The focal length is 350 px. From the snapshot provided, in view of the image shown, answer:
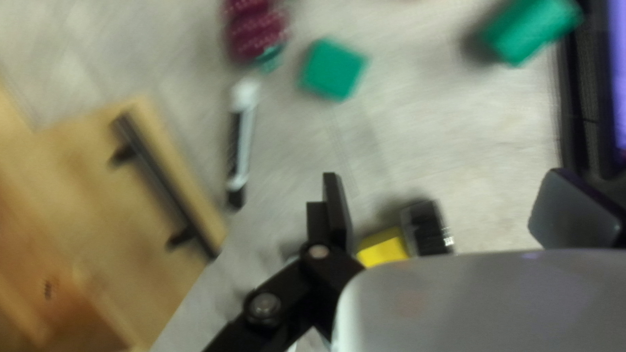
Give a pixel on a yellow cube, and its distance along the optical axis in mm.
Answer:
[381,249], 311 mm

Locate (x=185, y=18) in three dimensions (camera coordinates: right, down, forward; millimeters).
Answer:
(-104, -136, 291)

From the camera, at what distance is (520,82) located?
0.265 m

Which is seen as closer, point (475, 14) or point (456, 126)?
point (475, 14)

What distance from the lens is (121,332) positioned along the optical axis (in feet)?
0.743

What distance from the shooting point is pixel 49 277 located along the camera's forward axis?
1.177ft

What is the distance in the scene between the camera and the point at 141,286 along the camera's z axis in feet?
0.805

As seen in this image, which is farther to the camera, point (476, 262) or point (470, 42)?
point (470, 42)

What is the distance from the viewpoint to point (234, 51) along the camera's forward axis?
0.254 meters

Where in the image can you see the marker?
(242, 142)

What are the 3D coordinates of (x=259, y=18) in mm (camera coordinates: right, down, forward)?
(-35, -113, 242)

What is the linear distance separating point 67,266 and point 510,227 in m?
0.341

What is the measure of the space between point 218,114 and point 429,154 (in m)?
0.190

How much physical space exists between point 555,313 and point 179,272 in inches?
10.40

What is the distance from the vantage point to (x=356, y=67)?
25.2 centimetres

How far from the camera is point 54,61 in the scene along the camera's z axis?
12.96 inches

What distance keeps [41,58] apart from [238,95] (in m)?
0.201

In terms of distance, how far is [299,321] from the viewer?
10.6cm

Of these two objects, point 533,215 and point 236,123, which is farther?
point 236,123
